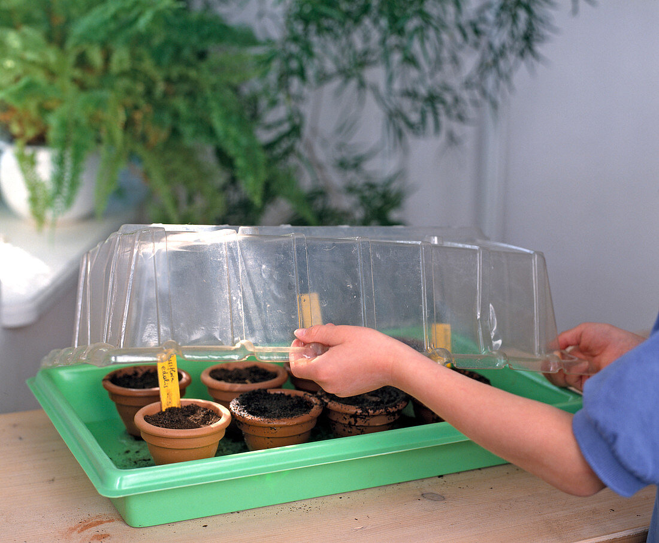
Judging by the image, how wide do you think the terracotta pot at (183, 438) is in cm? Just the number.
7.3
Estimate the real-world distance between the green plastic tray at (253, 467) and the clear plastic propagator lid at (312, 288). Report lengths in cm. Just the number.
18.0
